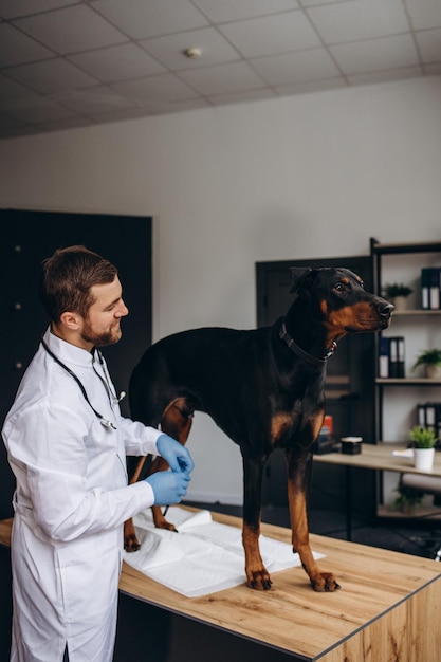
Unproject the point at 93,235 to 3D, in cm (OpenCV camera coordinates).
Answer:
(-96, -73, 506)

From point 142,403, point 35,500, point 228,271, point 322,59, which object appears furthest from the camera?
point 228,271

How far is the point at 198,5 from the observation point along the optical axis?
3.90m

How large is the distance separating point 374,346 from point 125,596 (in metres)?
3.25

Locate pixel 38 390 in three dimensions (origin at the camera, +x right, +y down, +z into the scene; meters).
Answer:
(-0.40, 0.13, 1.48)

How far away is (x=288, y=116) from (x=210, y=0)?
1.68m

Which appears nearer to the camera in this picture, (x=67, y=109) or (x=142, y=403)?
(x=142, y=403)

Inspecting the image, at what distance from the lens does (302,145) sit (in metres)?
5.34

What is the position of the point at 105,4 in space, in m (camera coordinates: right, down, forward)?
(-0.67, -1.90, 3.88)

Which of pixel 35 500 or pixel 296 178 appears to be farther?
pixel 296 178

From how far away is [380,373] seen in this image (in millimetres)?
4773

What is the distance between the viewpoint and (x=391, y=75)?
4.94 metres

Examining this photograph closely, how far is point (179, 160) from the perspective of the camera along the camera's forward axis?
574 cm

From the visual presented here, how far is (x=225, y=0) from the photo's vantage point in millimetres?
3832

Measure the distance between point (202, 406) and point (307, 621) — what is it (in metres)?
0.76

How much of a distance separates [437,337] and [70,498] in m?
4.02

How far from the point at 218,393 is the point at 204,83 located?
3.70 m

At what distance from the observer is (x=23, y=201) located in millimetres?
6168

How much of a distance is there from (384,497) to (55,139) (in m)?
4.22

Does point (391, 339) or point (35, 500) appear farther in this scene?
point (391, 339)

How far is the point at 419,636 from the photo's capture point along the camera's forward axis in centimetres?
186

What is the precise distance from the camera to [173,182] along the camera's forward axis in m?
5.75

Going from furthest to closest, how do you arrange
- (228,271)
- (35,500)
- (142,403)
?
(228,271) > (142,403) > (35,500)
